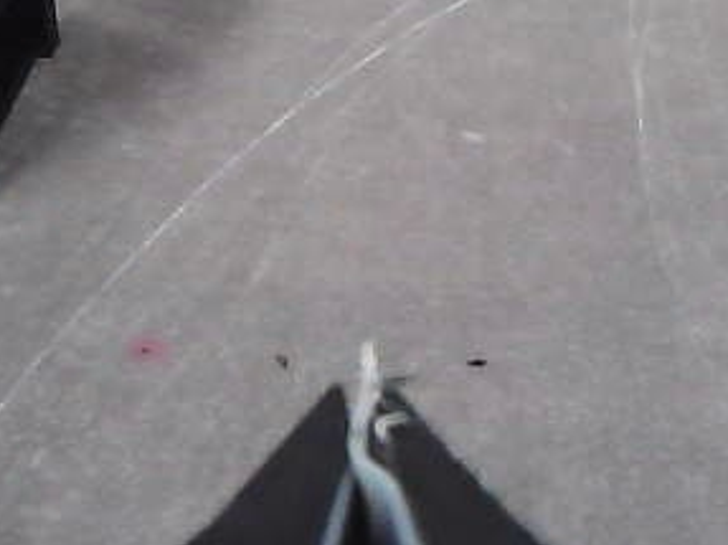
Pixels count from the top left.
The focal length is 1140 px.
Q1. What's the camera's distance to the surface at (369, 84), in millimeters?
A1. 431 mm

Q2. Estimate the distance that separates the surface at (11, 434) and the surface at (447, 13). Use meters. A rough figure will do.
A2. 0.28 m

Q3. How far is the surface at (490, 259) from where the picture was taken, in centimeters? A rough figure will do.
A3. 35 cm

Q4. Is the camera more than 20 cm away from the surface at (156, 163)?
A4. yes

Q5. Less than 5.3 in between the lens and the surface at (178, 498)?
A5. no

